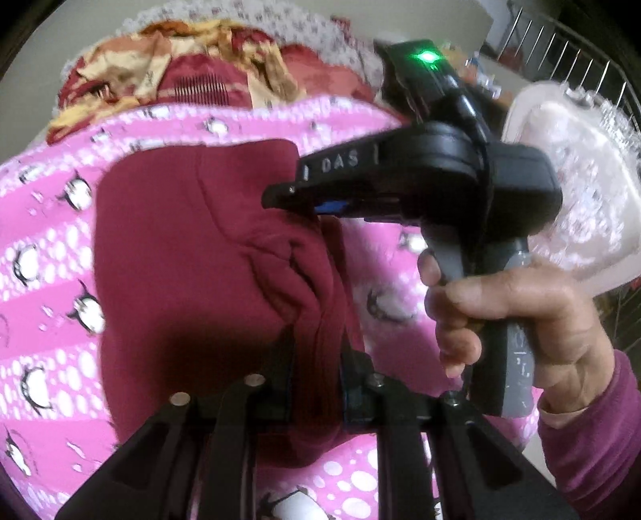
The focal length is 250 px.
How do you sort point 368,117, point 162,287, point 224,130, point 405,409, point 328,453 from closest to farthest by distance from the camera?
point 405,409 < point 162,287 < point 328,453 < point 224,130 < point 368,117

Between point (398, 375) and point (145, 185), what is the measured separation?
0.267 metres

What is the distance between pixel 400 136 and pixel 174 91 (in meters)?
0.685

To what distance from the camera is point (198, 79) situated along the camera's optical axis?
1.497 ft

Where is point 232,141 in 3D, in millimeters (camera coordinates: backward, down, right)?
(-313, -187, -124)

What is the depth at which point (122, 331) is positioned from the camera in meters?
0.111

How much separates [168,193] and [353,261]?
0.642ft

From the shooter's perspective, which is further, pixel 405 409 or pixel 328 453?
pixel 328 453

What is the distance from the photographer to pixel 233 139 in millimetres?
317

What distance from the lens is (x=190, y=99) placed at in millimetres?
475

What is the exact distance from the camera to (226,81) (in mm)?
497

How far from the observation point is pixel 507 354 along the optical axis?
0.089 metres

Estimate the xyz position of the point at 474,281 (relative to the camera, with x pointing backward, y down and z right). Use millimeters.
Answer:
(-96, 6, 73)

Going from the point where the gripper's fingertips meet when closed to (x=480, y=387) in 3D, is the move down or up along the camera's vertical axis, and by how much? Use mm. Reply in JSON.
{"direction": "down", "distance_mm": 28}

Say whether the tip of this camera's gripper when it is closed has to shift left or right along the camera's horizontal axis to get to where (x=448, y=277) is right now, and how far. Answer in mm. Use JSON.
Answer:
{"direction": "right", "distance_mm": 66}

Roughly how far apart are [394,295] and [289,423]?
22.3 centimetres

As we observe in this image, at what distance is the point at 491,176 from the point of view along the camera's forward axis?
72 mm

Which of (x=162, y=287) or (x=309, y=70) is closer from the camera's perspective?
(x=162, y=287)

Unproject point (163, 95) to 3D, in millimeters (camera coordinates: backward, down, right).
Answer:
(-429, -450, -400)

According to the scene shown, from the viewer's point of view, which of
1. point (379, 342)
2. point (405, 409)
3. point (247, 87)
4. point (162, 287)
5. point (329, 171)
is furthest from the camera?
point (247, 87)

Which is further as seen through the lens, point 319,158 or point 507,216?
point 319,158

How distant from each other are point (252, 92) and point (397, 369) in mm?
739

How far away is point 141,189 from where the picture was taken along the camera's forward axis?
152 mm

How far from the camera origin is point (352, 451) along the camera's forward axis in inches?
6.17

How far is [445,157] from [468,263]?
57 mm

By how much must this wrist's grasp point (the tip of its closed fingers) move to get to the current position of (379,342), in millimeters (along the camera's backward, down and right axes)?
(-81, 33, 57)

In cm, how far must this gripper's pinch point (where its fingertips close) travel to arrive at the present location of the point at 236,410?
7.4
